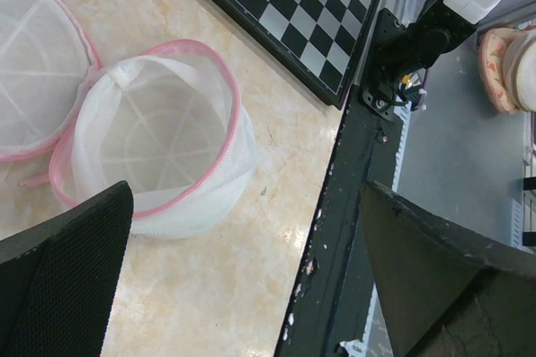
Find the left/right offset of the laundry bag at (162,137) relative to the tips of the gripper.
Answer:
left by 0.083 m
How much more forward travel do the fingers need to be level with the laundry bag at (162,137)?
Answer:
0.167 m
